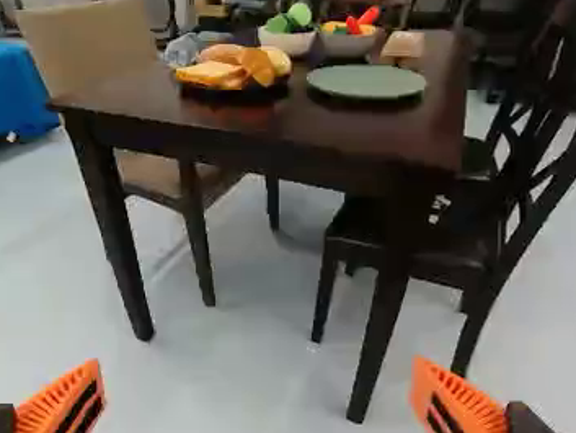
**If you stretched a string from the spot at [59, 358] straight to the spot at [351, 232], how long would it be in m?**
Roughly 0.918m in a straight line.

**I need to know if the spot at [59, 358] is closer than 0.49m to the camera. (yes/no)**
No

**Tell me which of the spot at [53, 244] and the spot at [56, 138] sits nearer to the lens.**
The closer one is the spot at [53, 244].

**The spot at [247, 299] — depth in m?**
It's 1.299m away.

